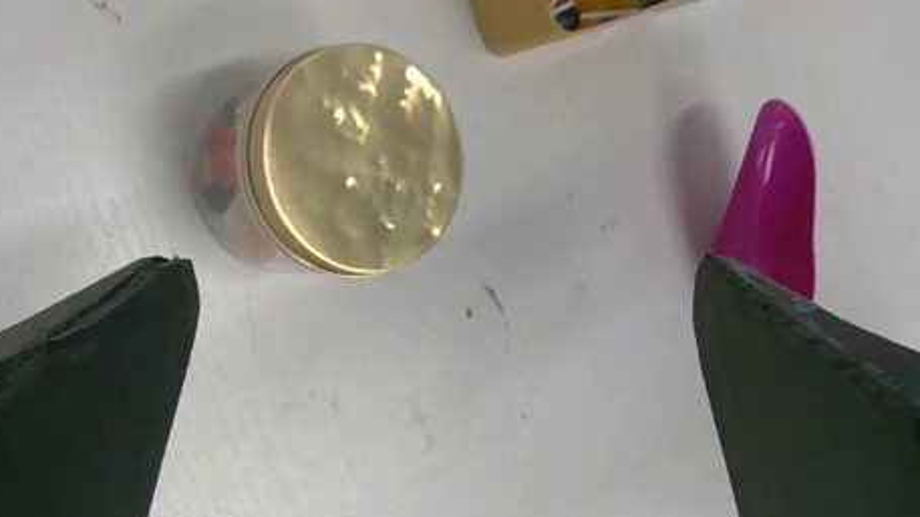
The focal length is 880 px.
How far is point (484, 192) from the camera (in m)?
0.422
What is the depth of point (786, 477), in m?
0.107
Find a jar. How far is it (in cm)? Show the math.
Pixel: (327, 169)
Opposite edges: (198, 160), (462, 160)
Apparent span = 462 - 198 = 264 px
Physical span ~ 9.8 cm
Depth = focal length * physical span / apparent span = 880 * 9.8 / 264 = 32.7 cm
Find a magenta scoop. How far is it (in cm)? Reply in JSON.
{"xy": [765, 236], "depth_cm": 48.1}
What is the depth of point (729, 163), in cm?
52.8
